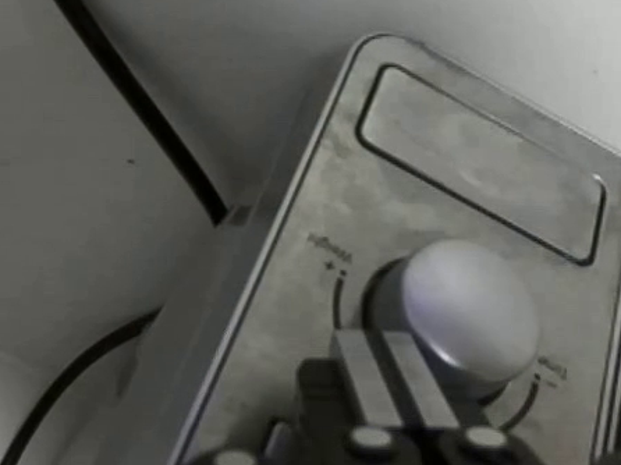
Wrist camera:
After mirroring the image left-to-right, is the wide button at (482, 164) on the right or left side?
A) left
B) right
A
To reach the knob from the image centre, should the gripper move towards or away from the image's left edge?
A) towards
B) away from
B
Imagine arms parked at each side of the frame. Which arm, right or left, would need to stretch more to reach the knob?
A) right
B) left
B
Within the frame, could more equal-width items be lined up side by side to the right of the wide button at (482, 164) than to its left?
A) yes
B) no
B
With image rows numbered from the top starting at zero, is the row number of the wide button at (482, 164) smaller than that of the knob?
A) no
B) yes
B
